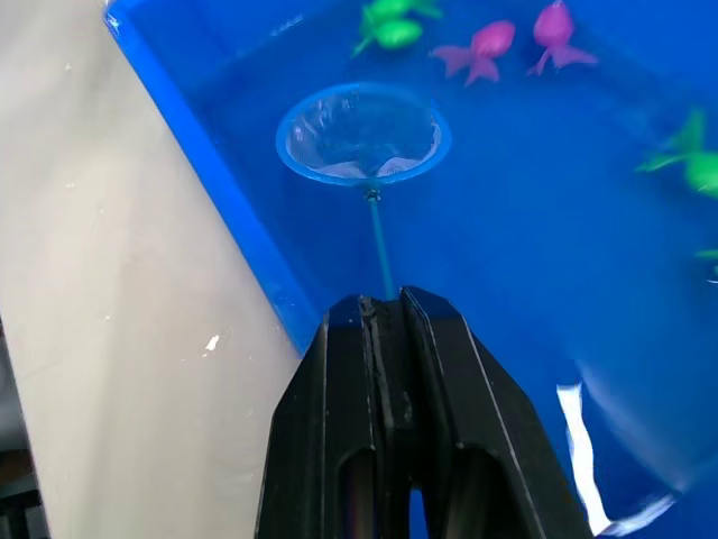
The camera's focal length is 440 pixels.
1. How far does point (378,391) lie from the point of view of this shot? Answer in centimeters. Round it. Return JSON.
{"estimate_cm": 6}
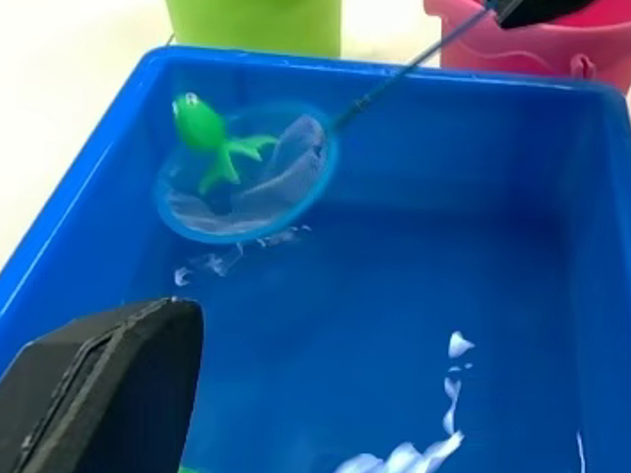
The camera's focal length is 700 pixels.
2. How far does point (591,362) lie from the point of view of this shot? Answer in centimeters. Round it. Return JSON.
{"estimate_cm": 22}
